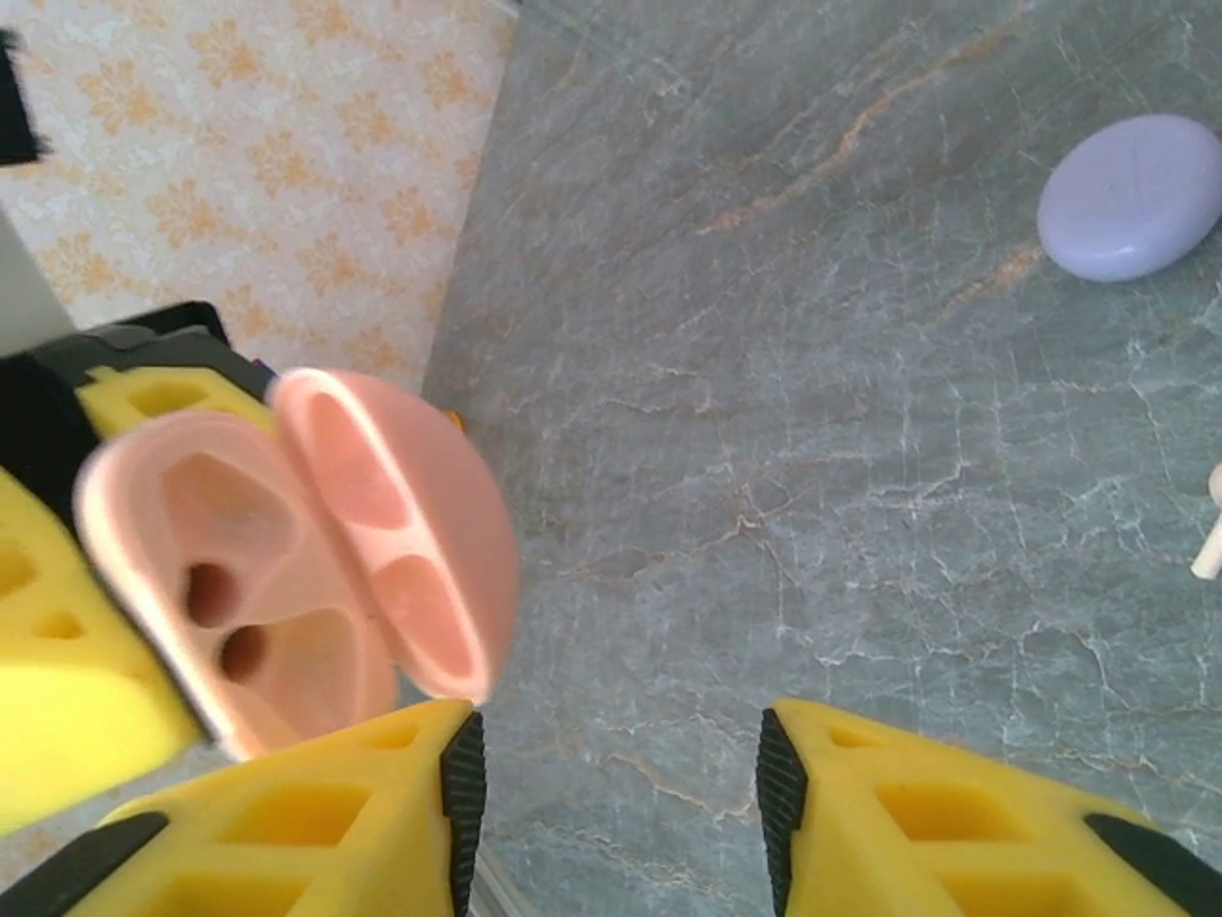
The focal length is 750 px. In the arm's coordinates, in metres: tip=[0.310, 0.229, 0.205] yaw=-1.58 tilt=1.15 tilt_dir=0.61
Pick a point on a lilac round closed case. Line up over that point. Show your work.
Lilac round closed case: at (1131, 195)
Spot straight below the gripper: (1179, 742)
Offset right in the image ≈ 0.034 m (measured in the arm's xy plane; from this camera angle, the point appears left of the landing spot)
Offset up in the image ≈ 0.149 m
Image right, in the arm's axes = (cos(yaw), sin(yaw)) = (cos(-1.58), sin(-1.58)) = (-0.009, -1.000)
Image up, in the arm's axes = (-sin(yaw), cos(yaw)) = (1.000, -0.009)
Move = offset right * image right + offset up * image up = 0.034 * (-0.009, -1.000) + 0.149 * (1.000, -0.009) = (0.149, -0.035) m
Target = tip + move = (0.310, 0.229) + (0.149, -0.035) = (0.459, 0.194) m
Distance to move = sqrt(0.149^2 + (-0.035)^2) = 0.153 m
Lined up already (within 0.02 m)? 0.153 >= 0.02, so no
